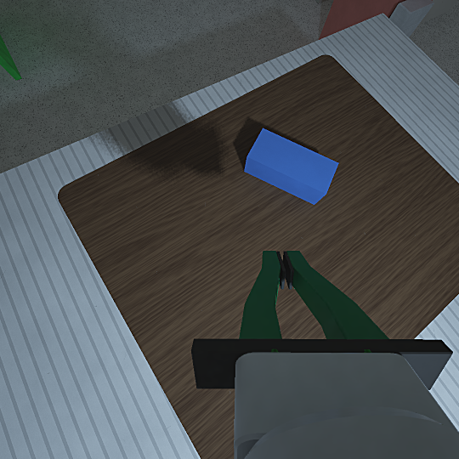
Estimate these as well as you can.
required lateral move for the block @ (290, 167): right
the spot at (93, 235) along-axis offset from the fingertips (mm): 106
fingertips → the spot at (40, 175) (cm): 33.6
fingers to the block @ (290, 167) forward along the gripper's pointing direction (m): 0.148
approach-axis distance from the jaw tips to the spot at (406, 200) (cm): 17.2
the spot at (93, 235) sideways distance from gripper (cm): left: 21.5
